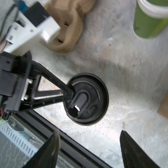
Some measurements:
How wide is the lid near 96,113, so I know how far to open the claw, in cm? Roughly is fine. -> 6 cm
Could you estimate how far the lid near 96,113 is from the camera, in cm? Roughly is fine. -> 16 cm
